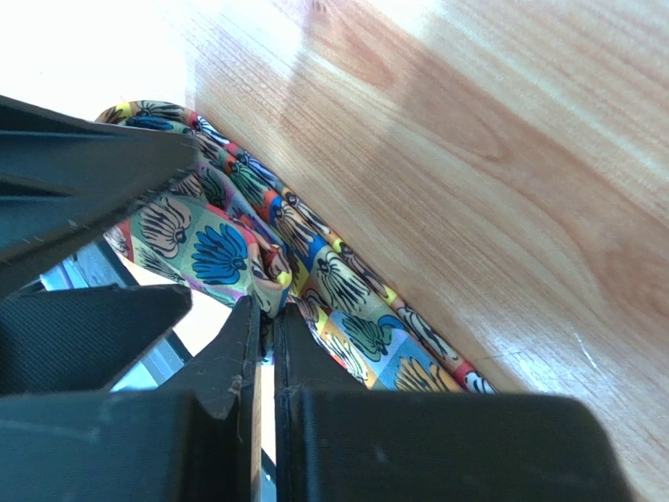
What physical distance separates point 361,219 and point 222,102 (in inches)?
2.40

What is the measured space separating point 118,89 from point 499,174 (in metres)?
0.178

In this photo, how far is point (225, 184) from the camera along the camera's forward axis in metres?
0.150

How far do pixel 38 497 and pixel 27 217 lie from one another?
3.42 inches

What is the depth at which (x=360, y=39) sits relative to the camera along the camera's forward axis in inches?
4.04

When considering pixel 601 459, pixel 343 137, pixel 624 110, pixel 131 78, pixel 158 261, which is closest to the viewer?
pixel 601 459

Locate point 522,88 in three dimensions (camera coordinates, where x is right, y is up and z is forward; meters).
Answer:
(0.031, 0.027, 0.085)

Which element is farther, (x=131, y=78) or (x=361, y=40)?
(x=131, y=78)

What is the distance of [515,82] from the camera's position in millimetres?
85

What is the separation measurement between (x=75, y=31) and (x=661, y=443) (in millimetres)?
256

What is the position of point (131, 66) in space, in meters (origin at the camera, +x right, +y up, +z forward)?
(-0.082, 0.075, 0.186)

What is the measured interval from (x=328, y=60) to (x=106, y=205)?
0.200 feet

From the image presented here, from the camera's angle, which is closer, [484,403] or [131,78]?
[484,403]

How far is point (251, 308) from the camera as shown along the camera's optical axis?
13.2 centimetres

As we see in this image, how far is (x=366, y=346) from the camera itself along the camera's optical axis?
0.140 metres

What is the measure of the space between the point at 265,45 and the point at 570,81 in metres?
0.076

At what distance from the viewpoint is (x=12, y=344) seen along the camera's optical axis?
0.520ft

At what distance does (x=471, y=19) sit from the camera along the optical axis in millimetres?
85

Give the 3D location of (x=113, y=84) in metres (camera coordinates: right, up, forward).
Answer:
(-0.100, 0.075, 0.206)

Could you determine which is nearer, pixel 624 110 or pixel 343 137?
pixel 624 110

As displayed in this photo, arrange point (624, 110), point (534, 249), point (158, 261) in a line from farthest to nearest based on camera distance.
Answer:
point (158, 261) > point (534, 249) > point (624, 110)

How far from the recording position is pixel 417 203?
0.113 metres

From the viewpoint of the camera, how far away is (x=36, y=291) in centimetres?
17.4
